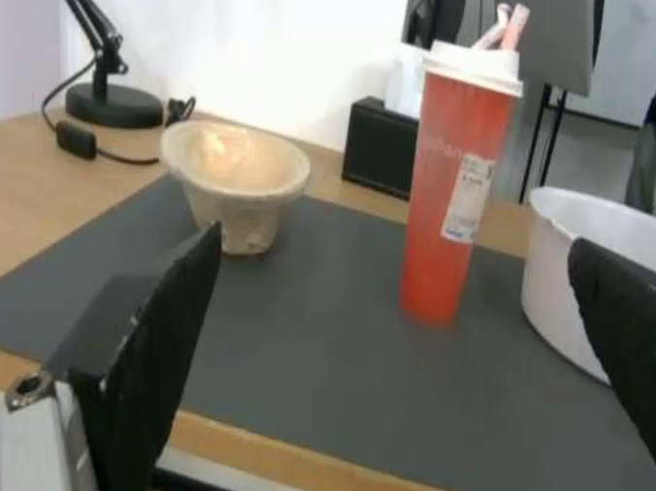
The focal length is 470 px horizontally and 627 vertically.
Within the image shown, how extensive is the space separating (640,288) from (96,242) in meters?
0.443

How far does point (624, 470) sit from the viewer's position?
0.321 meters

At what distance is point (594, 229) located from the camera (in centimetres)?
55.1

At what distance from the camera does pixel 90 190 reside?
0.541 m

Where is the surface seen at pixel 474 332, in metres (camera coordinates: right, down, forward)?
(0.141, 0.063, 0.445)

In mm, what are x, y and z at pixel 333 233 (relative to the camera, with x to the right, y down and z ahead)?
(8, -11, 574)

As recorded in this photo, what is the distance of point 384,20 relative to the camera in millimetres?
866

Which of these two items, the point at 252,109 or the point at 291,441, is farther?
the point at 252,109

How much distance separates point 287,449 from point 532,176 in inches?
122.16

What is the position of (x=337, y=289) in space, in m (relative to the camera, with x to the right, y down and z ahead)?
(0.010, 0.032, 0.461)

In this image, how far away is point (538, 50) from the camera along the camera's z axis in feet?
6.427

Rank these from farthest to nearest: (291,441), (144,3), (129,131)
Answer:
(144,3) → (129,131) → (291,441)

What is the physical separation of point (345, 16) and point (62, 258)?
62.6 cm

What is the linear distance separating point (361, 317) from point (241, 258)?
131 mm

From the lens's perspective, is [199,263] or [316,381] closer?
[199,263]

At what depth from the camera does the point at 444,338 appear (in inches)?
16.70

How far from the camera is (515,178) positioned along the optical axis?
10.277ft

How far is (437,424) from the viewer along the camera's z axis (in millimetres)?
330

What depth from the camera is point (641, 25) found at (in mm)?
2641

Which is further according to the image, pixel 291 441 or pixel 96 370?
pixel 291 441

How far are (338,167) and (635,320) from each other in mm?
742

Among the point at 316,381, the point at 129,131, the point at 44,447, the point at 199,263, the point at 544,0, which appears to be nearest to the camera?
the point at 44,447

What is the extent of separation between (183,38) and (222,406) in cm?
76.8
